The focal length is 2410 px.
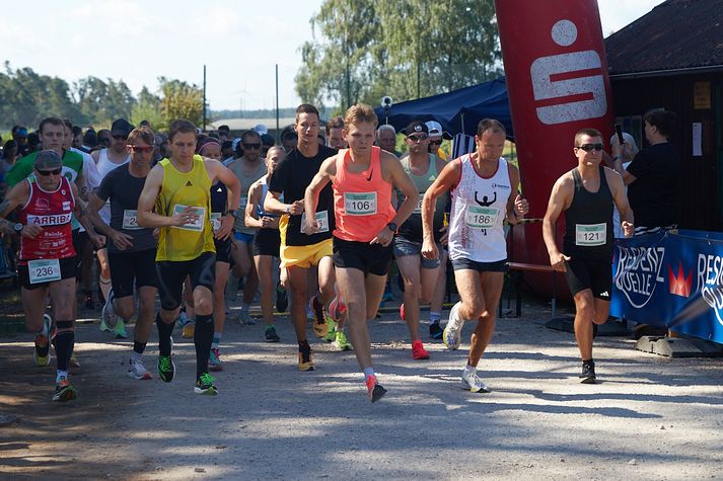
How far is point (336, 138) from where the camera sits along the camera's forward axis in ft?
79.9

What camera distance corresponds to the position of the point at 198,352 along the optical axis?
1744cm

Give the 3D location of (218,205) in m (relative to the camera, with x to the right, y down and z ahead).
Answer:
(-1.27, -0.31, 21.37)

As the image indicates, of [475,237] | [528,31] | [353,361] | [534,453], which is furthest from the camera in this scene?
[528,31]

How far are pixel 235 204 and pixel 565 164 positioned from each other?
26.2ft

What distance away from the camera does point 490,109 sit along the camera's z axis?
36.1m

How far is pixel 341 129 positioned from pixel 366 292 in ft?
22.3

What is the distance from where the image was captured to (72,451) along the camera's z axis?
1433 cm

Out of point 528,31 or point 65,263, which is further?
point 528,31

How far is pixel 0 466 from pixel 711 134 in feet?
51.6

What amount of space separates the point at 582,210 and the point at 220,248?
12.9 ft

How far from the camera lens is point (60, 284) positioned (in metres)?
18.1

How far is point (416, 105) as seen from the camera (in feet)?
129

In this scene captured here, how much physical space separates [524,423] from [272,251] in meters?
7.86

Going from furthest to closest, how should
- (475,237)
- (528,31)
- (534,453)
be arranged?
(528,31), (475,237), (534,453)

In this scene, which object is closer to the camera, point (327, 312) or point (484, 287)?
point (484, 287)

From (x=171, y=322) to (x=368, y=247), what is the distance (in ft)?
6.62

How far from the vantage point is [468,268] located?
17.2 meters

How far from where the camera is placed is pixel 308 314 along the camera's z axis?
85.3ft

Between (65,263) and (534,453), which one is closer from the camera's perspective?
(534,453)

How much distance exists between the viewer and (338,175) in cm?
1716

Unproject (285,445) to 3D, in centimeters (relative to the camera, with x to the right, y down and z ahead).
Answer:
(-44, 120, 1410)

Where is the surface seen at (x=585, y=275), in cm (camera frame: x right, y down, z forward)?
(167, 26, 1795)
